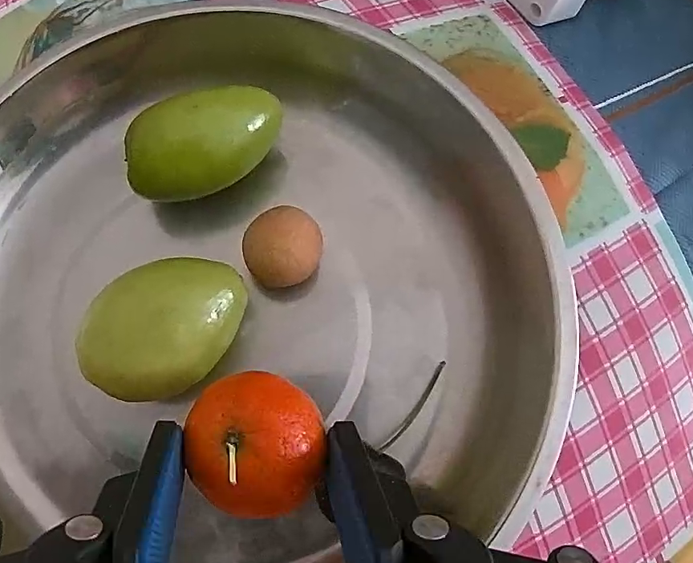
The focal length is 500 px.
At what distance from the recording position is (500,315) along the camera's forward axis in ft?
0.500

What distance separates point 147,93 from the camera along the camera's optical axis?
16.8 cm

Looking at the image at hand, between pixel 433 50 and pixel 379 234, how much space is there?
0.091m

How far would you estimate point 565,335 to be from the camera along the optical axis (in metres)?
0.132

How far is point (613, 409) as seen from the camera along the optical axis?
15.9 cm

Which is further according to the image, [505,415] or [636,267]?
[636,267]

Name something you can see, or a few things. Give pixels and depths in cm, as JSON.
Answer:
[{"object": "small brown fruit", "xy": [281, 245], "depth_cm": 14.4}, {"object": "wide steel bowl", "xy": [532, 208], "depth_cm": 14.2}, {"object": "orange tangerine", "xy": [253, 455], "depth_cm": 10.2}]

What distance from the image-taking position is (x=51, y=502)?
0.438 ft

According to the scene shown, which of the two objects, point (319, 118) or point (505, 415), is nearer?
point (505, 415)

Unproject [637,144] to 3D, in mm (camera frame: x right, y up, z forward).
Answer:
(137, 63, 193)

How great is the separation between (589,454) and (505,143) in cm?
10.9

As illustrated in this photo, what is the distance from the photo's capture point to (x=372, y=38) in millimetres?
155

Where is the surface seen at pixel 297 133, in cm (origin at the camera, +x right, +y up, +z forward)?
(-1.7, 5.4, 17.4)

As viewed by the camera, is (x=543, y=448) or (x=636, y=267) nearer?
(x=543, y=448)

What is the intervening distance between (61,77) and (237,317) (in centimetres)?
11.3

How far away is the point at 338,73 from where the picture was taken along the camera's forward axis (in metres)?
0.166

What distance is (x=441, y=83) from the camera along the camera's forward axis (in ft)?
0.498

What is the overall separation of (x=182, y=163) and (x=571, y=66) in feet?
0.597
